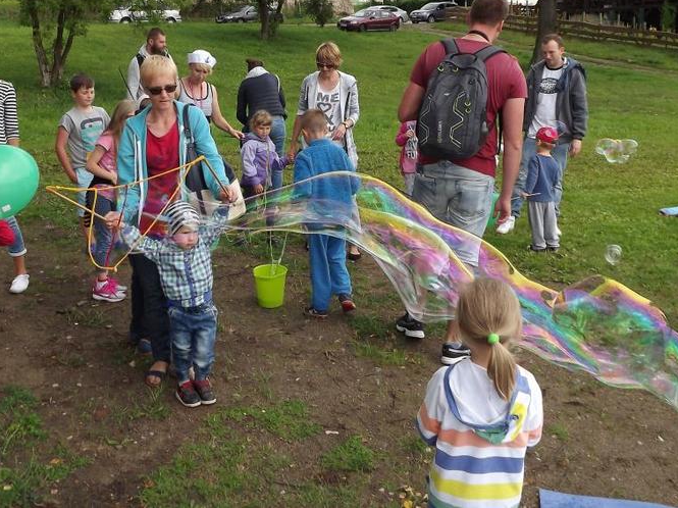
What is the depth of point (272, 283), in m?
5.730
